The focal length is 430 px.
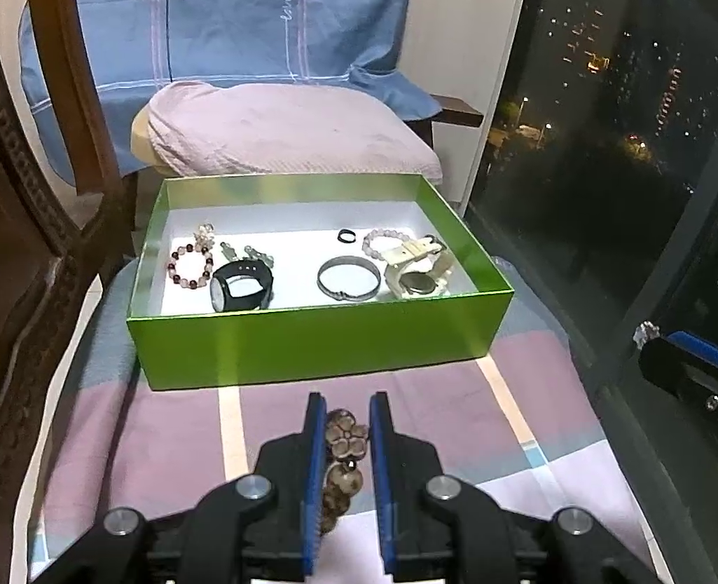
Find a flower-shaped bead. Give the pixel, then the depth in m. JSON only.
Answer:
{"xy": [345, 437], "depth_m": 0.119}

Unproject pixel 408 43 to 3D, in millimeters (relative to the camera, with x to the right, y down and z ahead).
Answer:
(137, -661, 1005)

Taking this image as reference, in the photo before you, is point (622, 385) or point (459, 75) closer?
point (622, 385)

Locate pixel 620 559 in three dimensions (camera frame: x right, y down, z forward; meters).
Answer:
(0.043, 0.043, 0.050)

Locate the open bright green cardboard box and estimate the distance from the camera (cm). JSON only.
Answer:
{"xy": [317, 345], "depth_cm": 29.0}

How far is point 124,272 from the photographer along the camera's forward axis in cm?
33.9

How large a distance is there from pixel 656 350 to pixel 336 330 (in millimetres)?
198

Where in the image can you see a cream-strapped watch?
(420, 271)

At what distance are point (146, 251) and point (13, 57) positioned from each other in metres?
0.937

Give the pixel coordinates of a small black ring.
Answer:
[347, 234]

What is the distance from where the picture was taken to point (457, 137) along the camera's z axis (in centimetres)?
123.7

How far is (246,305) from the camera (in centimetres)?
34.0

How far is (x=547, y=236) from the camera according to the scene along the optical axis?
1084mm

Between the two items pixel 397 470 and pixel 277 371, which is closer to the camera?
pixel 397 470

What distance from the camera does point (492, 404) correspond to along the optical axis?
31.6 cm

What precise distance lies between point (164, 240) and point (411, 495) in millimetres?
371

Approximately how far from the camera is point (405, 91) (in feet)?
3.033

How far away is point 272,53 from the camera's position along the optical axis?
89.7 cm

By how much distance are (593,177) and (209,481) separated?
101.5 centimetres

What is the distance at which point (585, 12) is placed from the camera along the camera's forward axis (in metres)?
0.806

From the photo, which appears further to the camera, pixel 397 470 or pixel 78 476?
pixel 78 476

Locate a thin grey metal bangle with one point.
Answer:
(349,280)

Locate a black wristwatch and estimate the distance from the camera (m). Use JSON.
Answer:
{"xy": [242, 287], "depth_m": 0.368}
